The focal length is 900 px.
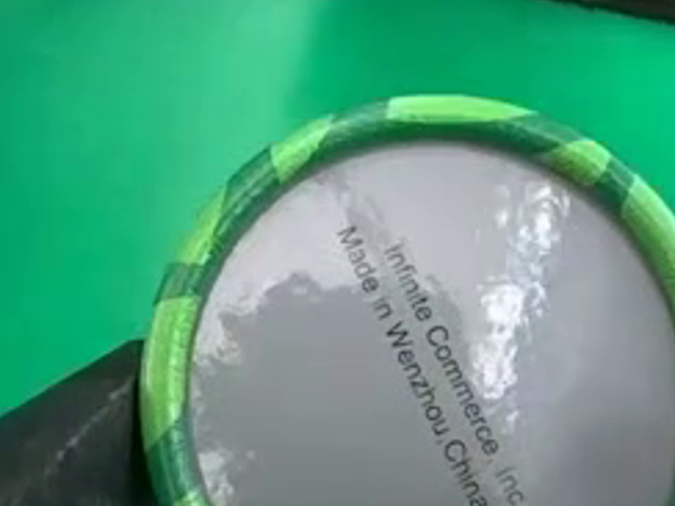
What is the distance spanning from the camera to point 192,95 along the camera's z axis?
0.410m

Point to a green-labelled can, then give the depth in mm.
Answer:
(438, 394), 92 mm

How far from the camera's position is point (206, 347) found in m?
0.093

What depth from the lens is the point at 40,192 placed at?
0.366 metres

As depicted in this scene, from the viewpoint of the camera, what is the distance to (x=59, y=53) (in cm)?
41.5

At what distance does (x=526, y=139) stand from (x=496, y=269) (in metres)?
0.014

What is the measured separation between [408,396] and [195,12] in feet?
1.266

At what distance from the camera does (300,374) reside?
3.65 inches

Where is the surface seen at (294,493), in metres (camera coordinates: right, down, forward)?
(-0.004, 0.024, 0.090)

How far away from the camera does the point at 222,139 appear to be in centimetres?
39.5

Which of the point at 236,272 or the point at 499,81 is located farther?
the point at 499,81

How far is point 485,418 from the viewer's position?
91mm

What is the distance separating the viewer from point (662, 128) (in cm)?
43.7

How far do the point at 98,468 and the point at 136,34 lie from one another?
1.236 feet

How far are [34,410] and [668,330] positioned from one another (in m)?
0.064

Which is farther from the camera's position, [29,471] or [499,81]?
[499,81]

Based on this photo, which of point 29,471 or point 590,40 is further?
point 590,40

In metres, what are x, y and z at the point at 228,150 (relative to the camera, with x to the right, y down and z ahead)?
(-0.047, -0.044, 0.391)
